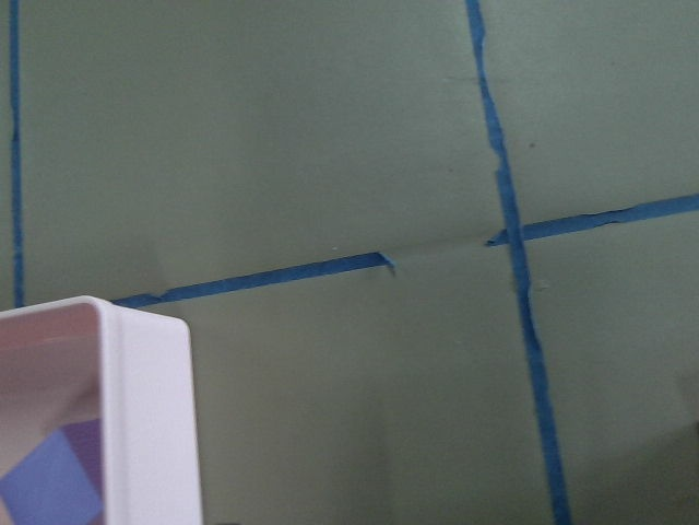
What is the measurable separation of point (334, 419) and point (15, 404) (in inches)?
10.48

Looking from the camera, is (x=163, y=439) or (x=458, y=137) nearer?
(x=163, y=439)

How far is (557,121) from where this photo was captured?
0.342 meters

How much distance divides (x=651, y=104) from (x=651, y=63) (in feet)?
0.093

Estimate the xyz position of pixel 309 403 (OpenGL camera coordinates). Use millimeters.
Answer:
(-29, -100, -356)

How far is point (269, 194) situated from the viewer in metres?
0.385

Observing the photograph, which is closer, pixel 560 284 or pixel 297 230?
pixel 560 284

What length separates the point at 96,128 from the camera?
1.407ft

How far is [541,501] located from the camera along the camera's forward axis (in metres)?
0.314

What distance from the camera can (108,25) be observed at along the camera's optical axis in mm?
441

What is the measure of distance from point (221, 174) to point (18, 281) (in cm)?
20.1

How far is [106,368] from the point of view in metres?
0.277

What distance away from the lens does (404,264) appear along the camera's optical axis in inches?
13.92

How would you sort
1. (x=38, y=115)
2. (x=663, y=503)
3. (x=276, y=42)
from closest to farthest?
1. (x=663, y=503)
2. (x=276, y=42)
3. (x=38, y=115)

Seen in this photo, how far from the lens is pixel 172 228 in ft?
1.311

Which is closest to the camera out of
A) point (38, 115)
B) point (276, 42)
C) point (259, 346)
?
point (259, 346)

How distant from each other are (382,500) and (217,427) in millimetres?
128

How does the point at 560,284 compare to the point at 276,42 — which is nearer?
the point at 560,284

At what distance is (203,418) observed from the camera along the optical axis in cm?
37.1

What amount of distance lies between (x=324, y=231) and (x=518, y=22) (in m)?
0.202

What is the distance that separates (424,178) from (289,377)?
0.561ft

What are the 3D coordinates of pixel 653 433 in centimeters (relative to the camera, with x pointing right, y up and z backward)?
(18.4, -10.5, -30.5)

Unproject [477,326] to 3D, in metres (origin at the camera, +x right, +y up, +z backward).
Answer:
(0.085, -0.044, -0.337)
